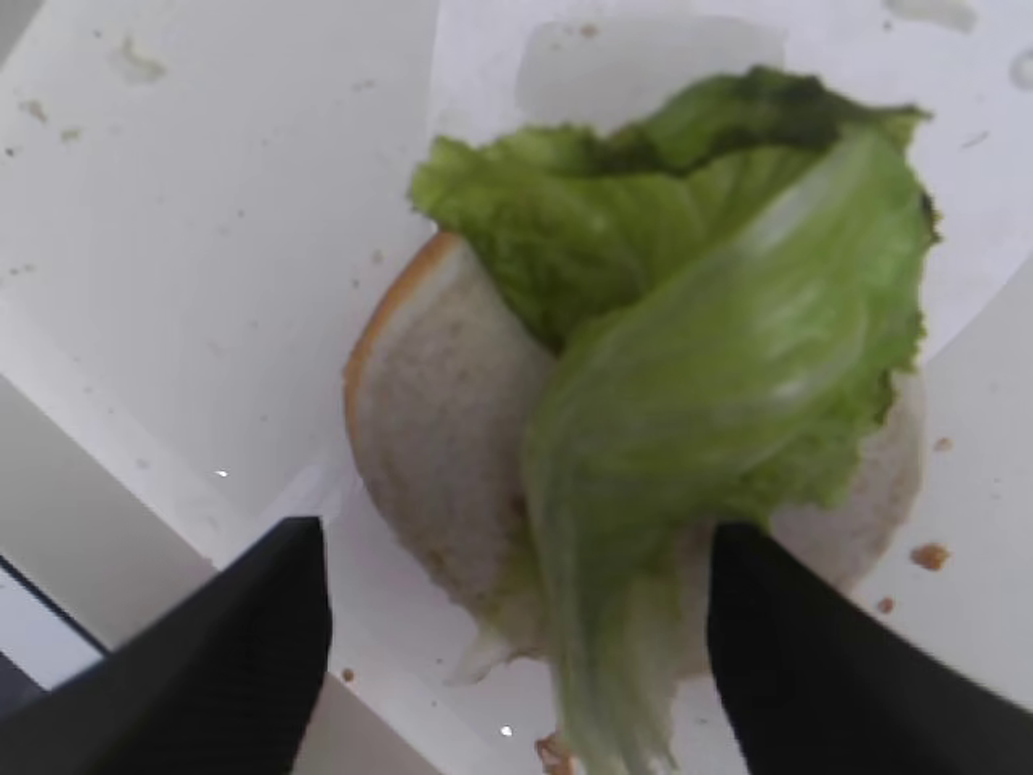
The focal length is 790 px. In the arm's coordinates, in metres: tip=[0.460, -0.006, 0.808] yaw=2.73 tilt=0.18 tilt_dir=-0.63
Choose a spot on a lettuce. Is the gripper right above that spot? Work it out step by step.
Lettuce: at (710, 357)
Spot straight below the gripper: (539, 513)
Gap right in the image ≈ 0.025 m
Gap up in the image ≈ 0.041 m
Image right, in the arm's axes = (cos(yaw), sin(yaw)) = (cos(2.73), sin(2.73)) = (-0.916, 0.400)
Image up, in the arm's axes = (-sin(yaw), cos(yaw)) = (-0.400, -0.916)
Move = gap right × image right + gap up × image up = 0.025 × (-0.916, 0.400) + 0.041 × (-0.400, -0.916) = (-0.039, -0.028) m
New position = tip + move = (0.460, -0.006) + (-0.039, -0.028) = (0.421, -0.034) m
Distance to move = √((-0.039)² + (-0.028)²) = 0.048 m
Lined up (within 0.02 m)? 0.048 ≥ 0.02, so no
